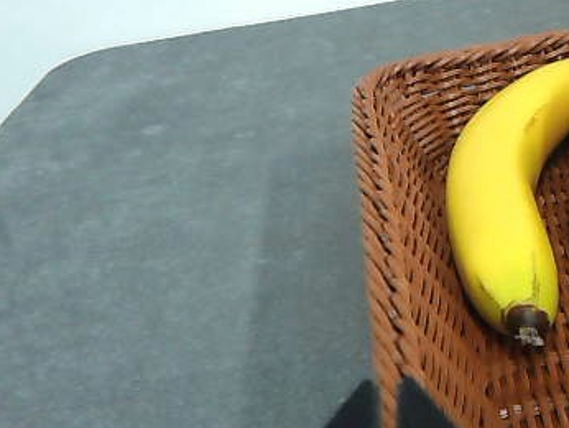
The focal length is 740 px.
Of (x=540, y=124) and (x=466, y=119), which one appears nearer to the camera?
(x=540, y=124)

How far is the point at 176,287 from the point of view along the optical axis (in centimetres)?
37.3

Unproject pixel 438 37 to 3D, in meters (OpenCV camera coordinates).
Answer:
(0.125, -0.144, 0.599)

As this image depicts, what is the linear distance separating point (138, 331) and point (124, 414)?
0.166 ft

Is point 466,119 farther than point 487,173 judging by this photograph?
Yes

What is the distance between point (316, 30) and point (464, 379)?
19.15 inches

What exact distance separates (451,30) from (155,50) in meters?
0.28

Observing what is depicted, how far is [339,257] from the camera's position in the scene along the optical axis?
1.193 ft

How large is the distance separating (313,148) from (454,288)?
203mm

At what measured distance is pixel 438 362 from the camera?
225 mm

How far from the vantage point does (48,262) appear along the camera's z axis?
0.42m

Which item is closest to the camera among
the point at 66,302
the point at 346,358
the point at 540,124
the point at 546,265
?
the point at 546,265

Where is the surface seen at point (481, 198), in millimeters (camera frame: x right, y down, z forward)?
(78, -6, 290)

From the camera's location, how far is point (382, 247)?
0.26 m

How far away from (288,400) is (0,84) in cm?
57.7

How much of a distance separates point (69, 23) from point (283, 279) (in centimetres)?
46.8

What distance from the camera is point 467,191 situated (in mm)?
298

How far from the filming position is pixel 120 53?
0.73m

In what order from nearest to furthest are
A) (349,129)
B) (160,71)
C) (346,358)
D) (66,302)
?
(346,358) → (66,302) → (349,129) → (160,71)

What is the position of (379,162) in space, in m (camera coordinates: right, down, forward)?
(0.039, -0.021, 0.306)

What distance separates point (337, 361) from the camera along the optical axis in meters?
0.30

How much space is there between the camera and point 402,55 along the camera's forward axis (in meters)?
0.58
